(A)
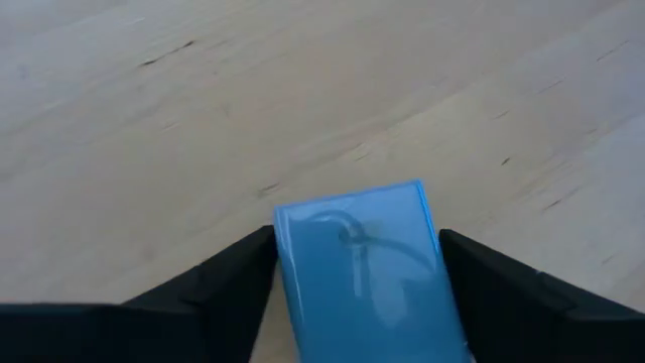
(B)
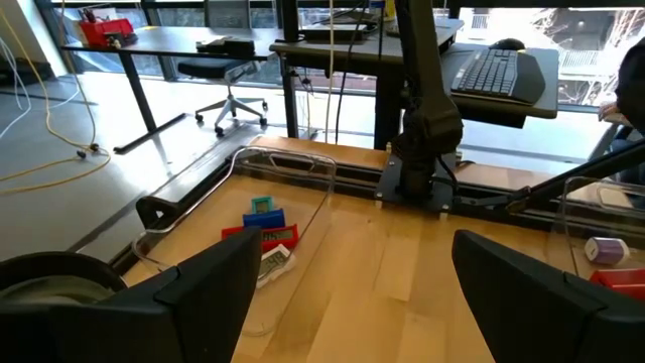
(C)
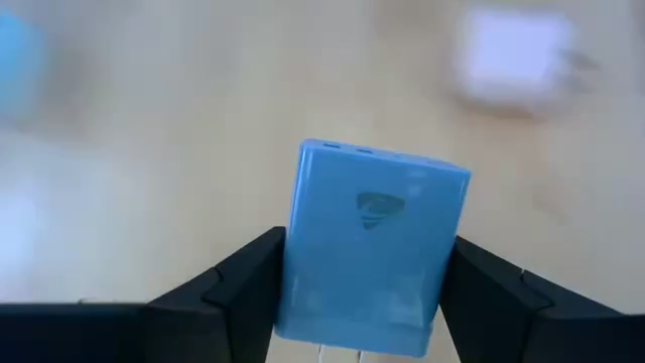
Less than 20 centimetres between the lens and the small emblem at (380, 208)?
yes
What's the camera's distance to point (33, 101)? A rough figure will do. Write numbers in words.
twenty-eight centimetres
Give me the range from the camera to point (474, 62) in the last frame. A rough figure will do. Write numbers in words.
nineteen centimetres
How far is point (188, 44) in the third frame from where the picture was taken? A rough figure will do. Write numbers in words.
twenty-five centimetres
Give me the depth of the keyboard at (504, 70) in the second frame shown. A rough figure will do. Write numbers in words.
eighty-eight centimetres
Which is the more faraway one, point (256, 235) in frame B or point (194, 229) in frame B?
point (194, 229) in frame B
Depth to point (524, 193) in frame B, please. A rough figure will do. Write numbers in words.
forty-nine centimetres
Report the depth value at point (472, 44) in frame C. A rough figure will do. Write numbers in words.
nineteen centimetres
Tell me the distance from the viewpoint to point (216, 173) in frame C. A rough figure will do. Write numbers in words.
twenty-two centimetres
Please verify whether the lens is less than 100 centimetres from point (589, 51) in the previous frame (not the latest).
no
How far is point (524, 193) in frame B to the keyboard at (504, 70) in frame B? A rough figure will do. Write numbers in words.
fifty-four centimetres
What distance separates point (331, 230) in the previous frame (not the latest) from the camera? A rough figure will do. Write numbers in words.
fifty-two centimetres
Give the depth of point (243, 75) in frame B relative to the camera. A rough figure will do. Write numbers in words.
two hundred sixty-eight centimetres
